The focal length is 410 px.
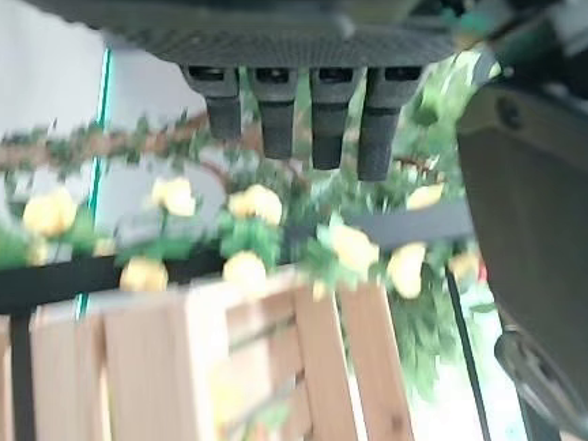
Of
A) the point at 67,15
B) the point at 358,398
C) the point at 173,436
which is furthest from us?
the point at 358,398

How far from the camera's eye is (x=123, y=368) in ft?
0.775

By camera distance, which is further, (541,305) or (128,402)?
(128,402)

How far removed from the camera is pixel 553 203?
0.066m

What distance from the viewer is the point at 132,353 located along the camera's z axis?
0.235 meters

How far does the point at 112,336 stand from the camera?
0.787 feet

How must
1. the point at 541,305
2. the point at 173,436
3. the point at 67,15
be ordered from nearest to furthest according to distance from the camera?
the point at 67,15 → the point at 541,305 → the point at 173,436

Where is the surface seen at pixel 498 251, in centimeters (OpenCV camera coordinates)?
(4.0, 0.6, 8.2)

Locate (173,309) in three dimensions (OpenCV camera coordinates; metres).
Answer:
(-0.064, 0.047, 0.227)

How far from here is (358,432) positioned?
532mm

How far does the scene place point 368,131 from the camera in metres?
0.145

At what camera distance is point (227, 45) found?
7.0cm

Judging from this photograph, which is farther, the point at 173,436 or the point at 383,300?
the point at 383,300

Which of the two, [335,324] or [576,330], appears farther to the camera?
[335,324]

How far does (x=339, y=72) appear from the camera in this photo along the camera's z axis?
4.60 inches

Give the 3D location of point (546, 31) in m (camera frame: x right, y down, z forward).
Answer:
(0.035, -0.026, 0.057)

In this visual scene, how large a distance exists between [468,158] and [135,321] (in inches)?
8.22

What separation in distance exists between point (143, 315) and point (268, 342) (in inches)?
11.55

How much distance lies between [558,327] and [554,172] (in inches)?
1.27

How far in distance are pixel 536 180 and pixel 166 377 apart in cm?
21.1

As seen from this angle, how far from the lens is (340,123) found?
0.489 ft

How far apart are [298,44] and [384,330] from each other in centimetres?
51.8
